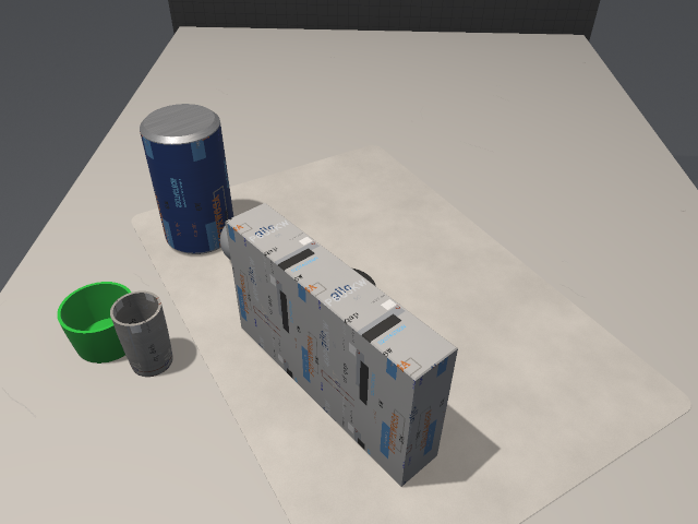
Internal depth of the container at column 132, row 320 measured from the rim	5 cm
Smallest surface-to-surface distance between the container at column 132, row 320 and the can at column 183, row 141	11 cm
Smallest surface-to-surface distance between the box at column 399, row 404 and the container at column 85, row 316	8 cm
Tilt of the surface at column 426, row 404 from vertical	0 degrees
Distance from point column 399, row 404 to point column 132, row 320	22 cm
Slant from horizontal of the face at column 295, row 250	0 degrees
